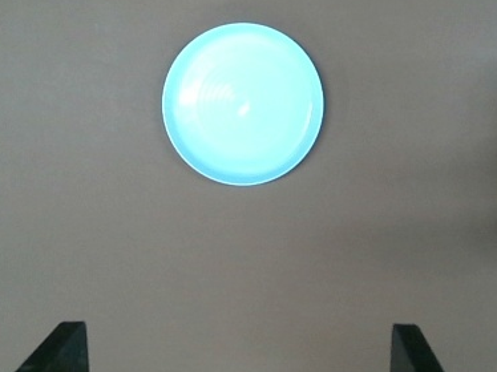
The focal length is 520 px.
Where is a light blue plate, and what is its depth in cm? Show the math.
Position in the image: (242, 102)
Edge pixels: (185, 46), (299, 160)
Size in the image = sqrt((299 - 185)^2 + (160 - 46)^2) = 161 px
Physical size: about 18.5 cm
Distance = focal length * physical size / size in the image = 520 * 18.5 / 161 = 59.8 cm
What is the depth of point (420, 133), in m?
0.604
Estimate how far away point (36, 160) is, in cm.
62.5
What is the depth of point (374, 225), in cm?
61.4
